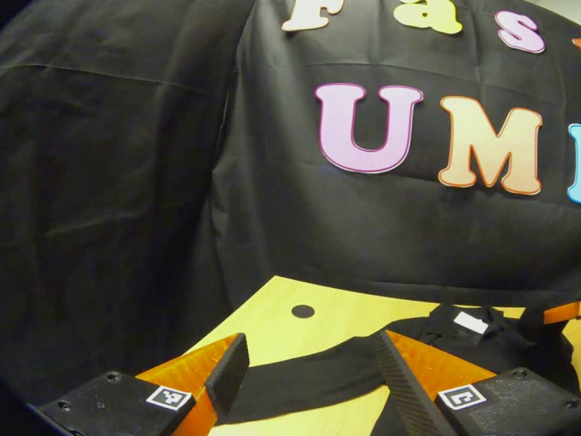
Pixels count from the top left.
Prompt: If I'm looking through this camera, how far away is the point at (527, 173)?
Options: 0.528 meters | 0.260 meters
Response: 0.528 meters

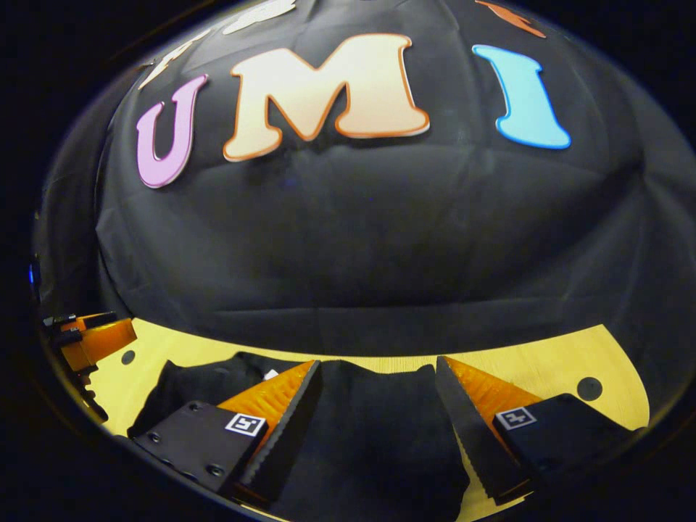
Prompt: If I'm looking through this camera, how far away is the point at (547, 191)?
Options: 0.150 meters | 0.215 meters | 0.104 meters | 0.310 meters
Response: 0.310 meters

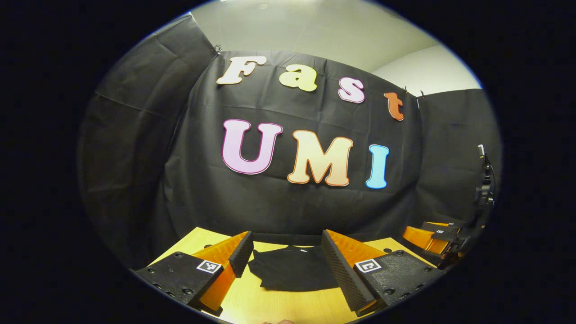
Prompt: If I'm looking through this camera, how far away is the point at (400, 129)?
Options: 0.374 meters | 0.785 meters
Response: 0.785 meters

